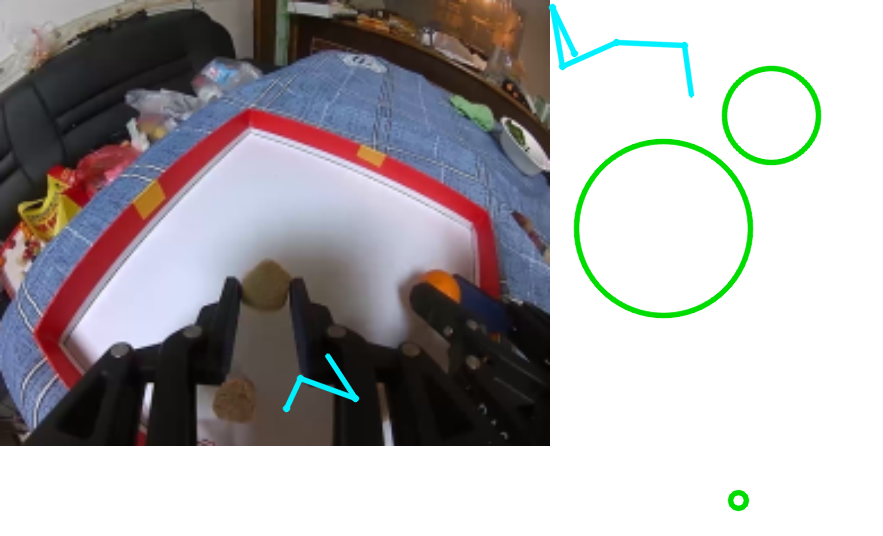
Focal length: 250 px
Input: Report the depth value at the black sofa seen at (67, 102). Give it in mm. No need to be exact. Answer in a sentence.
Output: It's roughly 537 mm from the lens.
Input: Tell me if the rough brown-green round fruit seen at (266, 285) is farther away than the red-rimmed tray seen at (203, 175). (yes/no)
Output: no
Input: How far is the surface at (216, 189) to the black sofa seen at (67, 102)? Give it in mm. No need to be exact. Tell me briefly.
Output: 832 mm
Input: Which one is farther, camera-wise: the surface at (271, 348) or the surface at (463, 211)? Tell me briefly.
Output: The surface at (463, 211).
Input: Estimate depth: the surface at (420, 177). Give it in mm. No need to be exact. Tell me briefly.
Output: Close to 186 mm.
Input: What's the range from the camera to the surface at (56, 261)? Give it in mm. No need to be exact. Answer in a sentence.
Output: It's 127 mm away.
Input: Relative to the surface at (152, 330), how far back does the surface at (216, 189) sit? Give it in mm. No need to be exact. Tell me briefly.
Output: Roughly 67 mm.
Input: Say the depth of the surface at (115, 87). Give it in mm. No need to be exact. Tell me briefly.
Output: Roughly 656 mm.
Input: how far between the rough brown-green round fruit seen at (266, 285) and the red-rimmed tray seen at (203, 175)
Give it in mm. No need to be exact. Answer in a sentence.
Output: It's about 118 mm.
